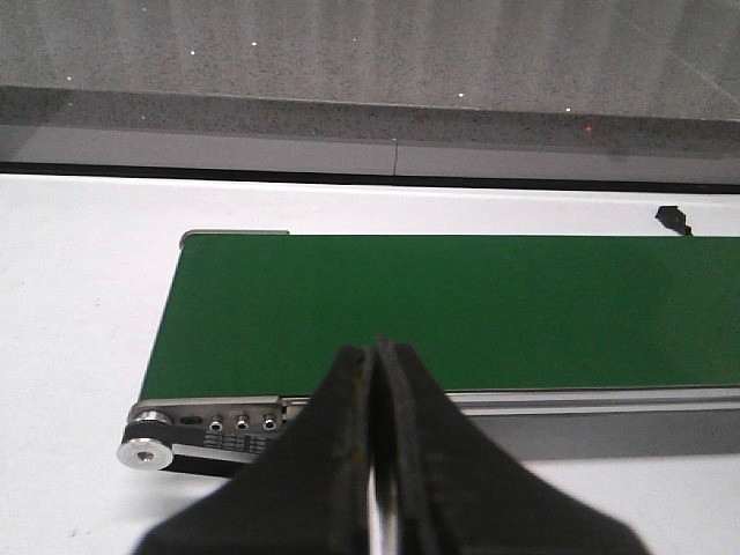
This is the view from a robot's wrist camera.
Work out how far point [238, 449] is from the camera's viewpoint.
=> 0.304 m
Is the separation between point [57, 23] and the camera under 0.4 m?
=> no
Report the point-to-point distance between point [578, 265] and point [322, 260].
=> 0.192 m
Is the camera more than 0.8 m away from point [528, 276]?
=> no
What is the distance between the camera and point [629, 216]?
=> 0.610 m
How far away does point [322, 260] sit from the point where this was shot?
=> 0.413 m
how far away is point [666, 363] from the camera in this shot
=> 0.356 m
